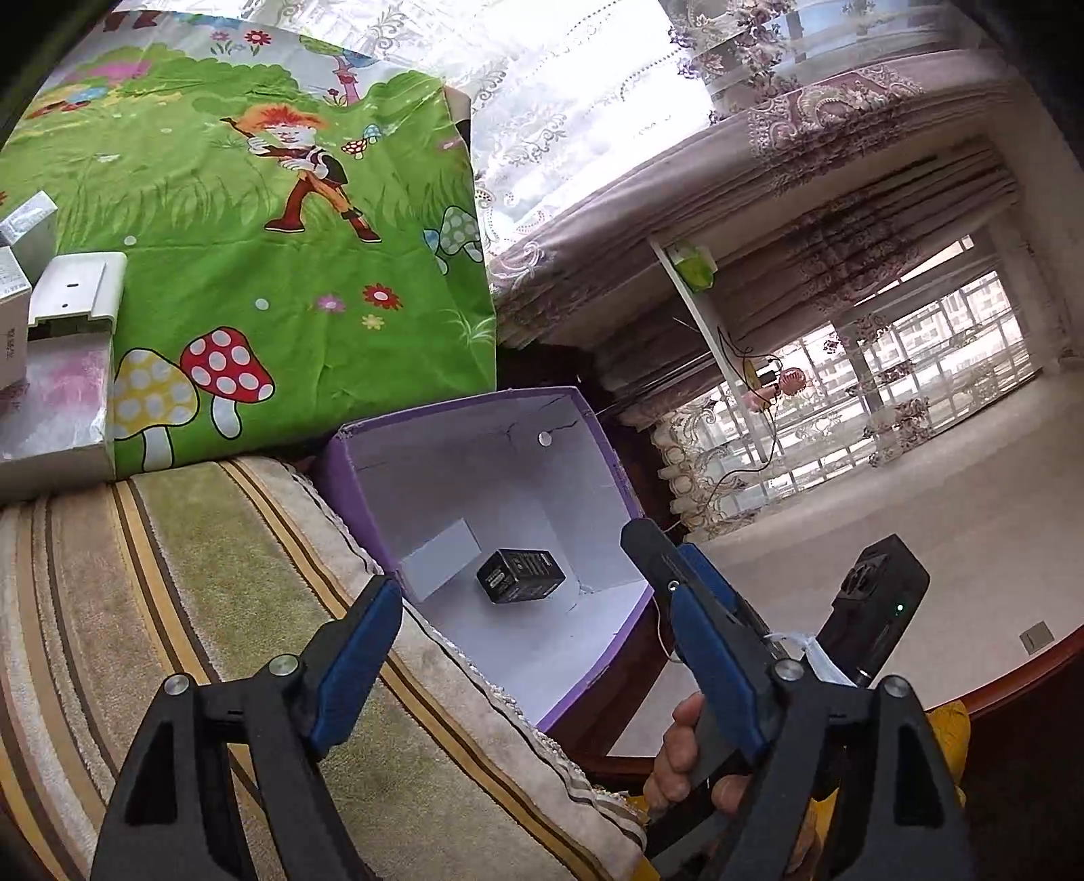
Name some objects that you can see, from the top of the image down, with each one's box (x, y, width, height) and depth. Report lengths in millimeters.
1. purple storage box: [311, 388, 339, 343], 388 mm
2. white rectangular box: [400, 518, 81, 84], 308 mm
3. small black box: [477, 549, 88, 54], 382 mm

